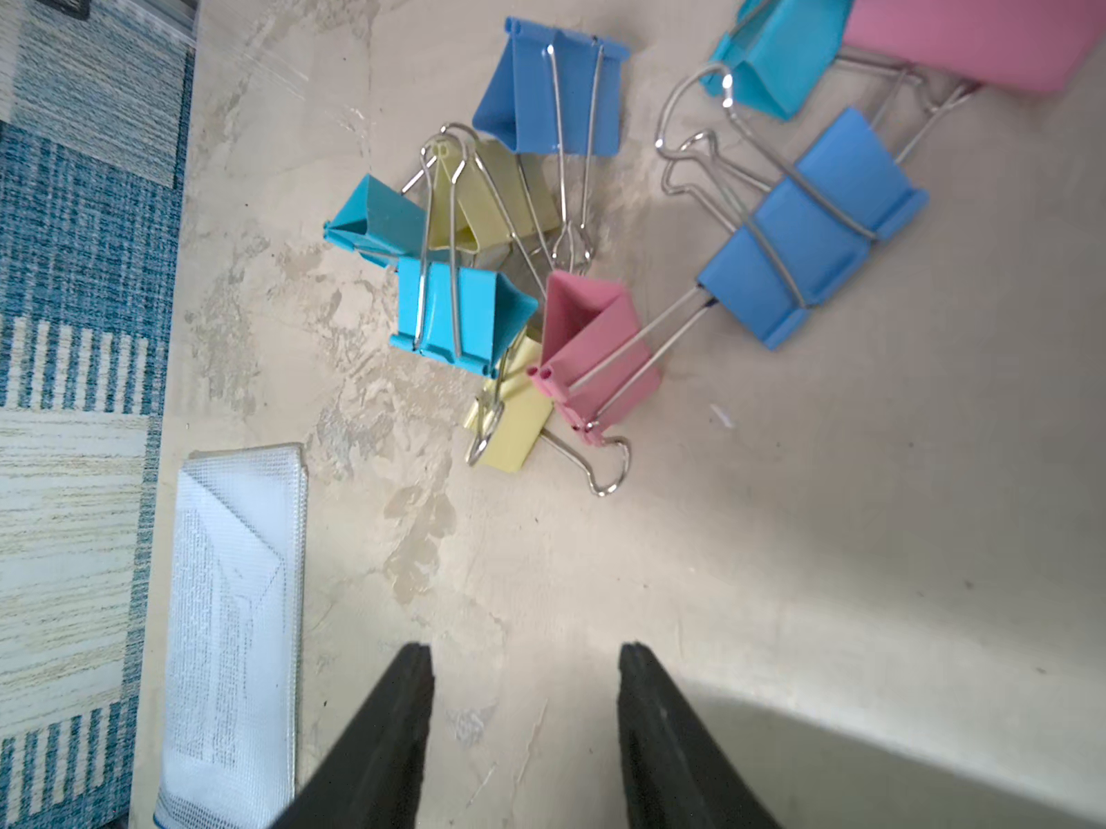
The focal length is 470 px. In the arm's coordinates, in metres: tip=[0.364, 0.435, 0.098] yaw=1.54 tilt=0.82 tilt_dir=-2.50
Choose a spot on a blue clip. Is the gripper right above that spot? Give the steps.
Blue clip: at (516, 110)
Going straight down, the gripper lands at: (655, 600)
Offset right in the picture ~ -0.019 m
Offset up in the picture ~ 0.143 m
Picture right, in the arm's axes = (cos(yaw), sin(yaw)) = (cos(1.54), sin(1.54)) = (0.031, 1.000)
Picture up, in the arm's axes = (-sin(yaw), cos(yaw)) = (-1.000, 0.031)
Move = offset right * picture right + offset up * picture up = -0.019 * (0.031, 1.000) + 0.143 * (-1.000, 0.031) = (-0.144, -0.015) m
Target = tip + move = (0.364, 0.435) + (-0.144, -0.015) = (0.220, 0.420) m
Distance to move = sqrt((-0.144)**2 + (-0.015)**2) = 0.145 m
Lined up (within 0.02 m)? 0.145 >= 0.02, so no
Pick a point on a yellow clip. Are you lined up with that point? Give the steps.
Yellow clip: at (525, 416)
Going straight down, the gripper lands at: (655, 600)
Offset right in the picture ~ -0.044 m
Offset up in the picture ~ 0.062 m
Picture right, in the arm's axes = (cos(yaw), sin(yaw)) = (cos(1.54), sin(1.54)) = (0.031, 1.000)
Picture up, in the arm's axes = (-sin(yaw), cos(yaw)) = (-1.000, 0.031)
Move = offset right * picture right + offset up * picture up = -0.044 * (0.031, 1.000) + 0.062 * (-1.000, 0.031) = (-0.063, -0.042) m
Target = tip + move = (0.364, 0.435) + (-0.063, -0.042) = (0.301, 0.393) m
Distance to move = sqrt((-0.063)**2 + (-0.042)**2) = 0.076 m
Lined up (within 0.02 m)? 0.076 >= 0.02, so no
